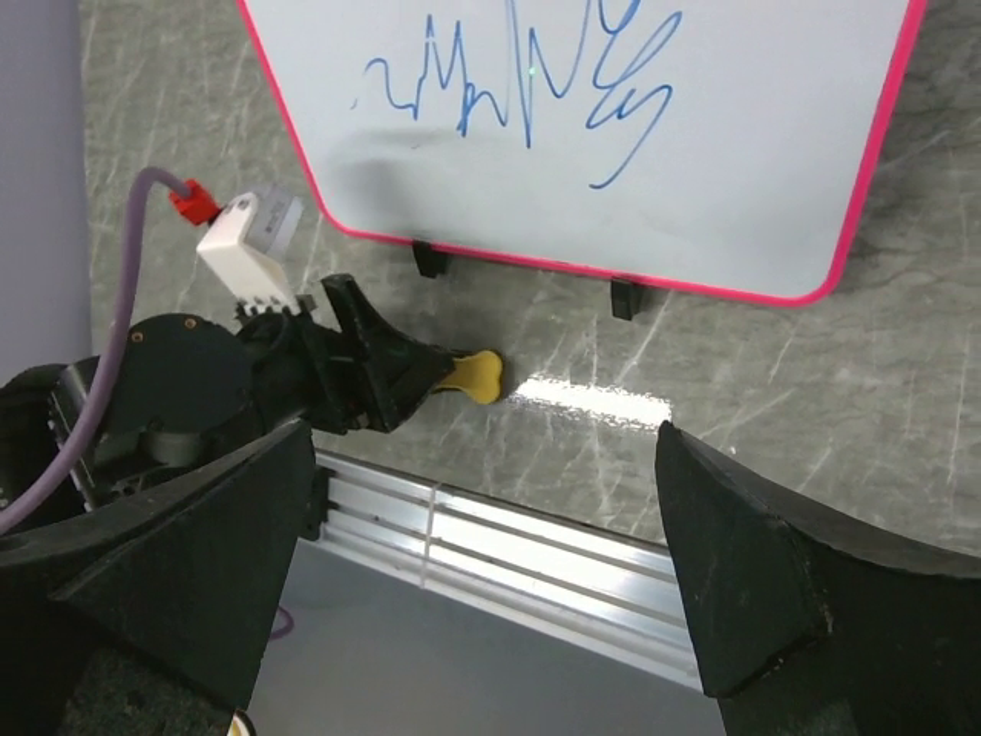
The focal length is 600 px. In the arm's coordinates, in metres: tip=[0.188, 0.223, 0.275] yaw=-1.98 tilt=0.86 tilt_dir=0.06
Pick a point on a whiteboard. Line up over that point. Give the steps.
Whiteboard: pixel (682, 144)
Going straight down, the gripper lands at: (692, 345)
Offset right in the image ≈ 0.006 m
Offset up in the image ≈ 0.107 m
Image right, in the arm's axes = (cos(yaw), sin(yaw)) = (cos(-1.98), sin(-1.98)) = (-0.398, -0.917)
Image up, in the arm's axes = (-sin(yaw), cos(yaw)) = (0.917, -0.398)
Move = offset right * image right + offset up * image up = 0.006 * (-0.398, -0.917) + 0.107 * (0.917, -0.398) = (0.096, -0.048) m
Goal = tip + move = (0.188, 0.223) + (0.096, -0.048) = (0.284, 0.175) m
Length of the move = sqrt(0.096^2 + (-0.048)^2) = 0.107 m
Lined up before moving (within 0.02 m)? 0.107 >= 0.02, so no
